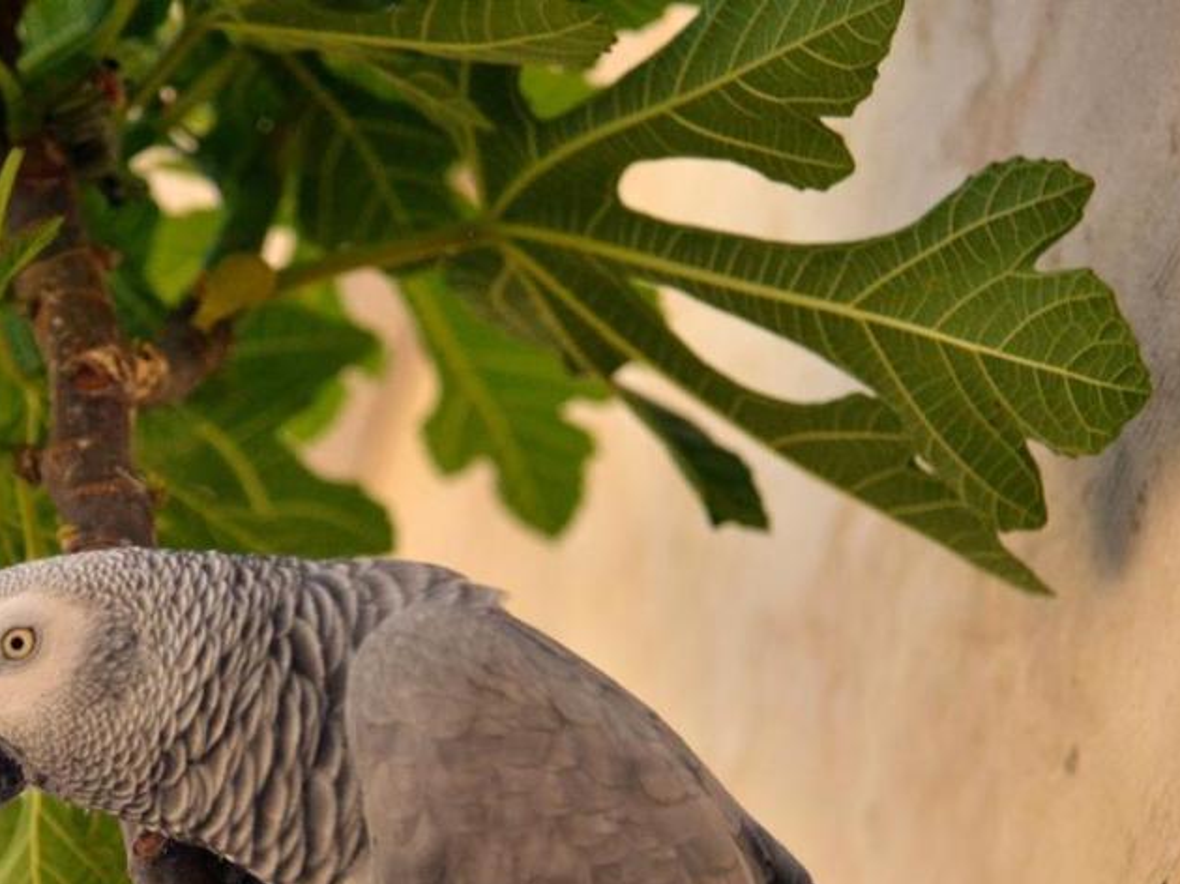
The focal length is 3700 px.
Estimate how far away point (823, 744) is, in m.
1.015
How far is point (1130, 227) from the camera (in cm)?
84.6
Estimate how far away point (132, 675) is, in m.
0.805
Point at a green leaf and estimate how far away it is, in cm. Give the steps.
Pixel: (916, 319)
Endpoints: (514, 214), (1147, 386)
Size in pixels = sqrt((1147 - 514)**2 + (386 - 214)**2) = 656 px
Physical size ~ 14.8 cm
Depth = focal length * physical size / size in pixels = 3700 * 14.8 / 656 = 83.5 cm
